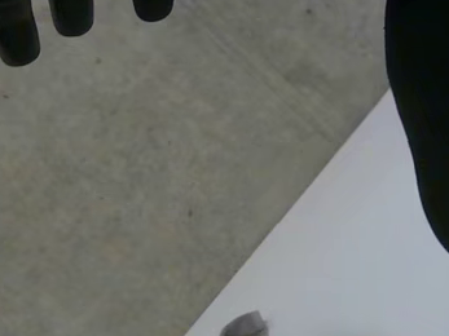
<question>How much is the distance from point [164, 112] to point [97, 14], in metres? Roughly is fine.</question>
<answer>Roughly 0.15 metres in a straight line.</answer>
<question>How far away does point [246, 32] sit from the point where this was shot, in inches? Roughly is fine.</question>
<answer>27 inches or so.</answer>
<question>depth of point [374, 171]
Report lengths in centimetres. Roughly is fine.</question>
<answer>I'd estimate 56 centimetres.</answer>
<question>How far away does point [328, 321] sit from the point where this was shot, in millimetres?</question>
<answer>I'd say 414 millimetres.</answer>
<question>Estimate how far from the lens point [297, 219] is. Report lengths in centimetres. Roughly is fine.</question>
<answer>Roughly 65 centimetres from the viewpoint.</answer>
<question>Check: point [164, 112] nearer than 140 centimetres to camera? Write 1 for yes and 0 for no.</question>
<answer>1</answer>
